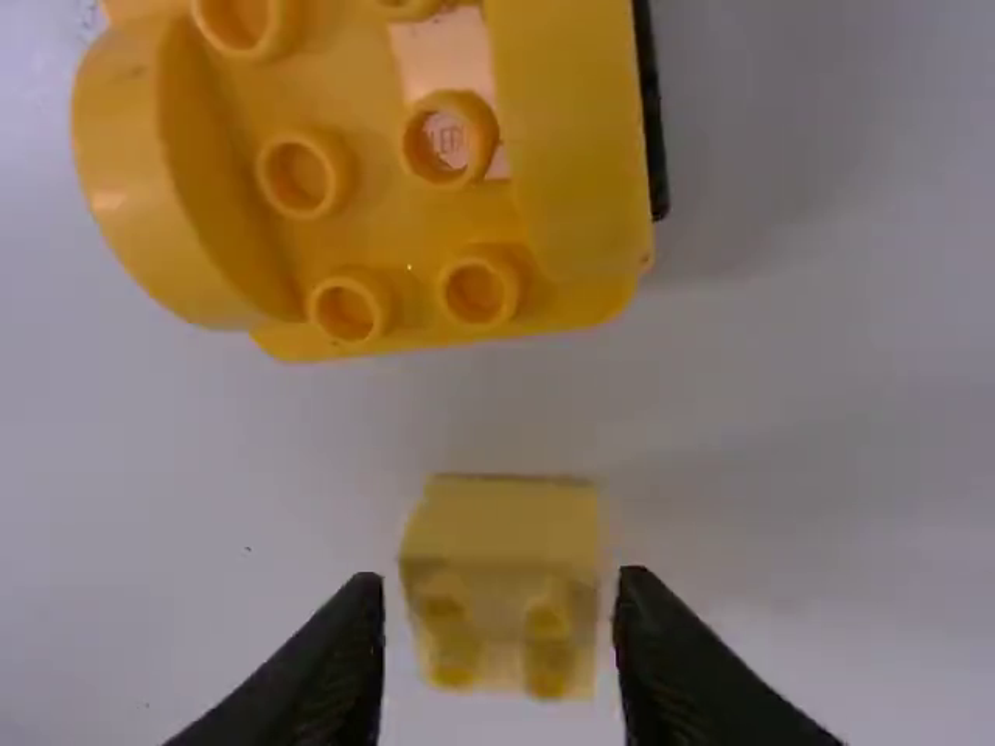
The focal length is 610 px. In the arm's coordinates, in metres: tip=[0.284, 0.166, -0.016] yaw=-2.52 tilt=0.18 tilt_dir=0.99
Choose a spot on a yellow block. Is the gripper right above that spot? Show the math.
Yellow block: pixel (499, 552)
Where the gripper would land: (503, 603)
Error right in the image ≈ 0.000 m
Error up in the image ≈ 0.009 m
Image right, in the arm's axes = (cos(yaw), sin(yaw)) = (cos(-2.52), sin(-2.52)) = (-0.813, -0.582)
Image up, in the arm's axes = (-sin(yaw), cos(yaw)) = (0.582, -0.813)
Move = error right × image right + error up × image up = 0.000 × (-0.813, -0.582) + 0.009 × (0.582, -0.813) = (0.005, -0.007) m
New position = tip + move = (0.284, 0.166) + (0.005, -0.007) = (0.289, 0.159) m
Length of the move = √(0.005² + (-0.007)²) = 0.009 m
Lined up (within 0.02 m)? 0.009 < 0.02, so yes
